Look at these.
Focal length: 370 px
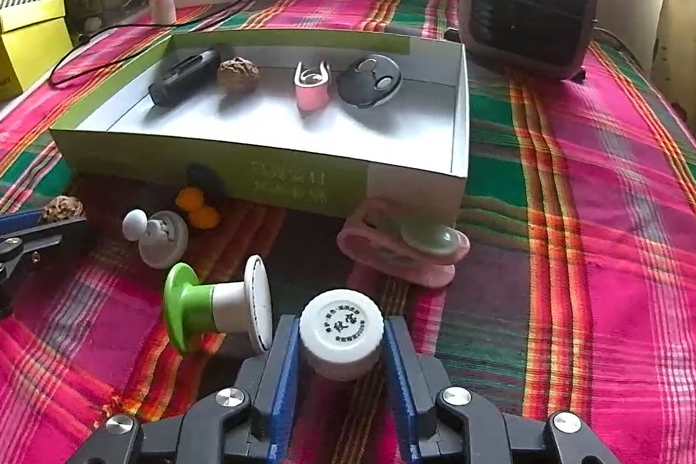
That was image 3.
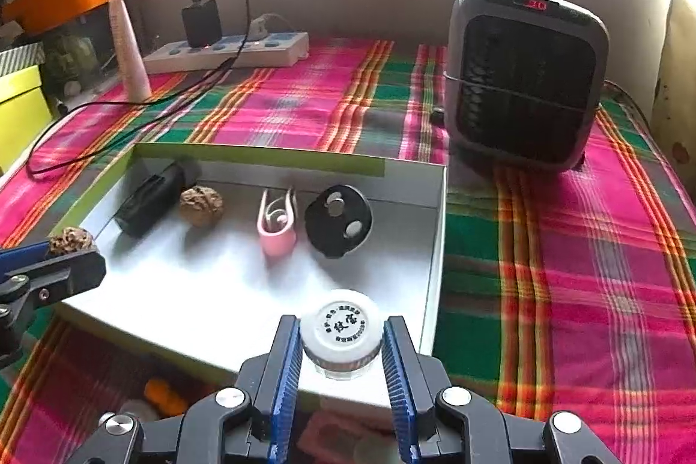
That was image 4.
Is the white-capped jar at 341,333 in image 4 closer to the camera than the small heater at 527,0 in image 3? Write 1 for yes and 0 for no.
1
